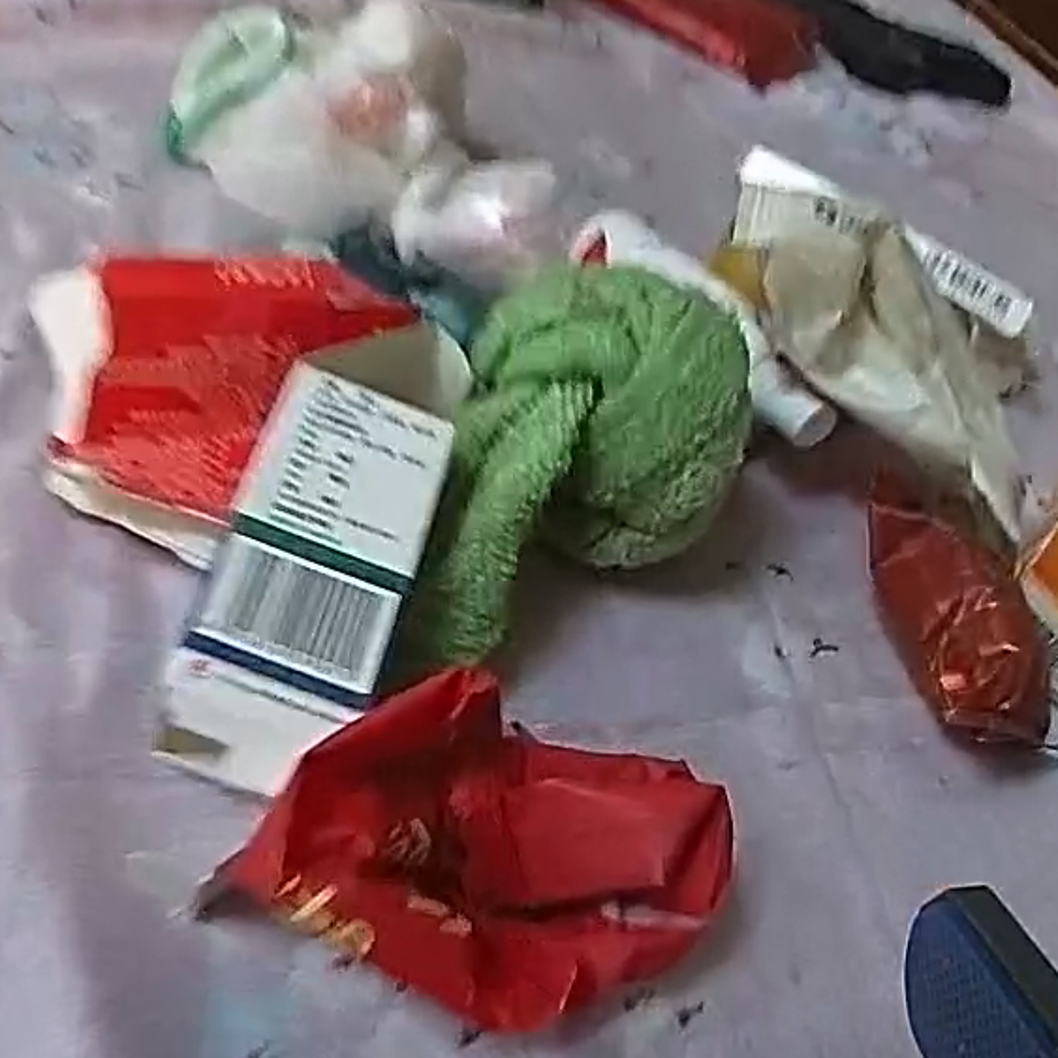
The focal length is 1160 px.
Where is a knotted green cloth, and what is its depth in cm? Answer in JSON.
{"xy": [606, 416], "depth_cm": 23.6}
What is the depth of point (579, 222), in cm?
38.2
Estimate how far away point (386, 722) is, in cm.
17.8
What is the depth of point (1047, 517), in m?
0.30
